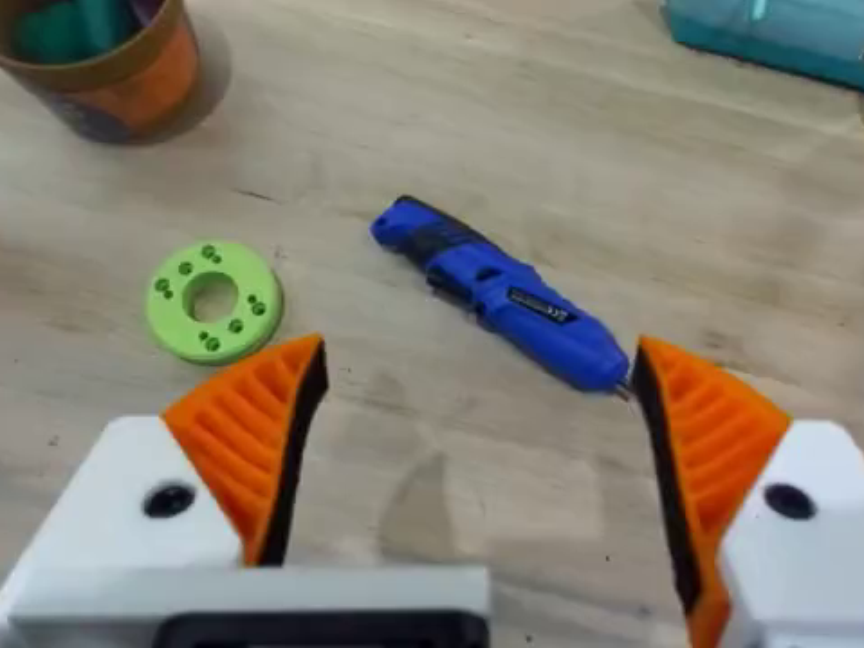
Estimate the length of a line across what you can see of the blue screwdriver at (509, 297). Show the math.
True span ≈ 5.4 cm
Opposite edges: (487, 327), (533, 267)
Apparent span = √((533 - 487)² + (327 - 267)²) = 76 px
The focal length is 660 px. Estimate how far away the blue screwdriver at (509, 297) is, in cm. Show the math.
Distance from the camera = focal length × true span / apparent span = 660 × 5.4 / 76 = 46.9 cm
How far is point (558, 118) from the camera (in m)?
0.55
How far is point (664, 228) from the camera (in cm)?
52.7
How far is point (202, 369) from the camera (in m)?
0.47
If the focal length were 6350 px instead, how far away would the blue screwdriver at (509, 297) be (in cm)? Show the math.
Distance from the camera = focal length × true span / apparent span = 6350 × 5.4 / 76 = 451.2 cm
